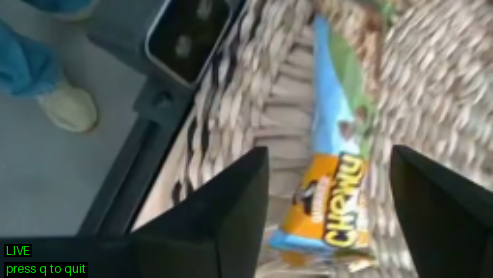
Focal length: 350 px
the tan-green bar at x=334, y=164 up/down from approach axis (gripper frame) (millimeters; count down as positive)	14
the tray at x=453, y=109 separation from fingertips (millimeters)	76
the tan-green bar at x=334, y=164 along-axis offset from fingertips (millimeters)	21
